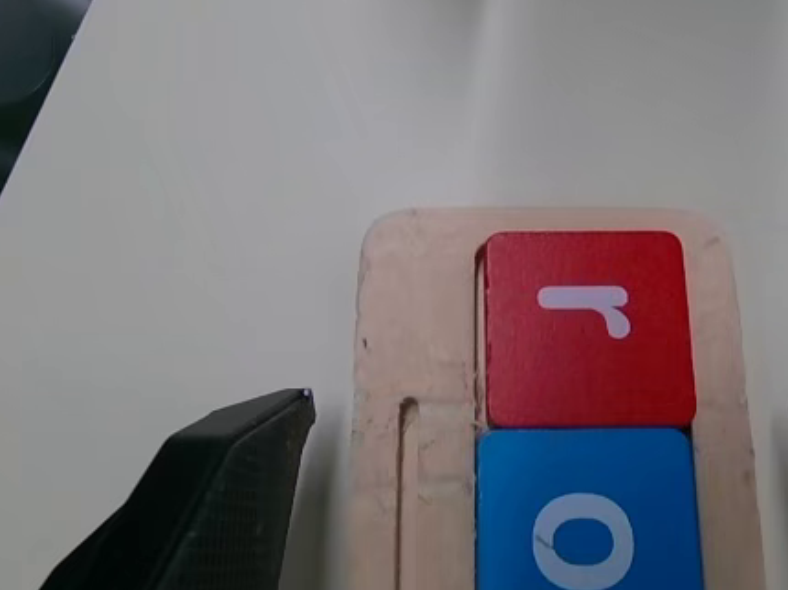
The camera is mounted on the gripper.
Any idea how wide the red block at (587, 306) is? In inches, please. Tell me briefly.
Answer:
roughly 1.1 inches
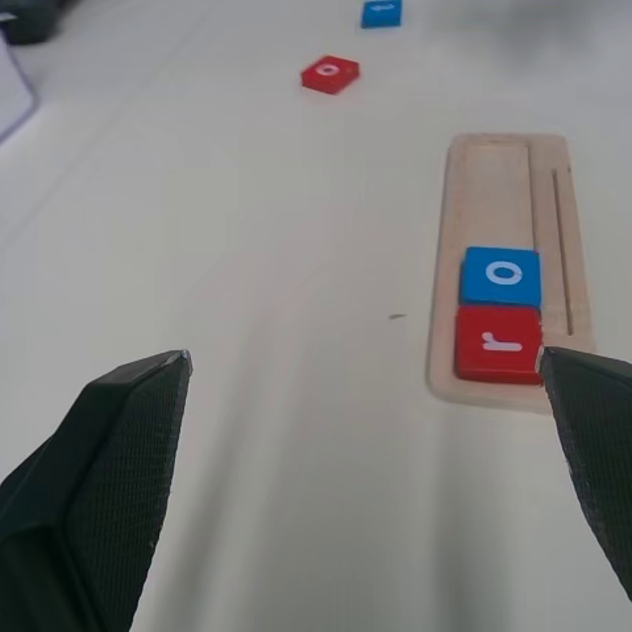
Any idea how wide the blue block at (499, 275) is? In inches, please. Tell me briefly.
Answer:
roughly 1.2 inches
